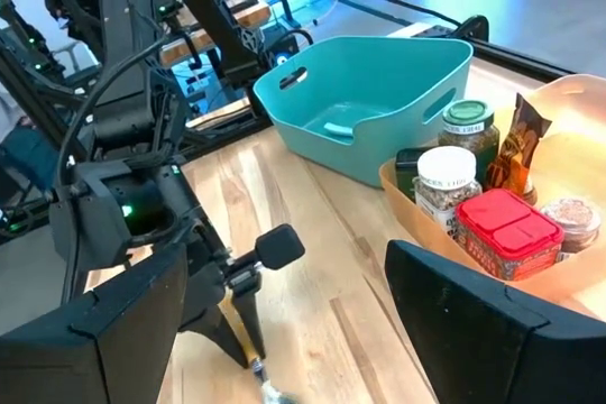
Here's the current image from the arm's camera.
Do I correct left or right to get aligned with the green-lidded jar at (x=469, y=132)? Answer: Looks like right.
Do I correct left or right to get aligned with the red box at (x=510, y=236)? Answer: Looks like right.
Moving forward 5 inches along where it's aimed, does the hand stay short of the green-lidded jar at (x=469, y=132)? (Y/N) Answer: Y
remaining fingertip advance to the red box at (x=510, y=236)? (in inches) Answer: The red box at (x=510, y=236) is 5.6 inches ahead.
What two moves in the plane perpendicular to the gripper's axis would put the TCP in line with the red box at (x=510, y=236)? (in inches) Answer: The gripper should go 6.8 inches to the right and 2.5 inches down.
